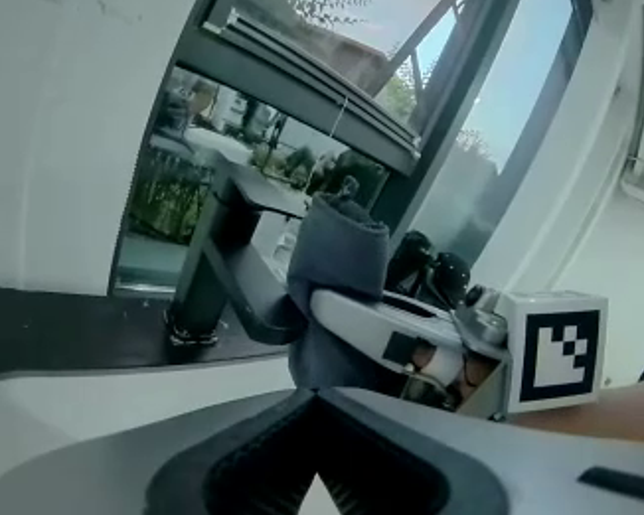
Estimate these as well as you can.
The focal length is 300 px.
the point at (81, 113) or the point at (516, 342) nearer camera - The point at (516, 342).
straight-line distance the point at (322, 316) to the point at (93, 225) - 25.4 centimeters.
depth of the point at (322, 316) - 19.6 centimeters.
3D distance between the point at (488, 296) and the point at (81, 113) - 37.0 centimeters.
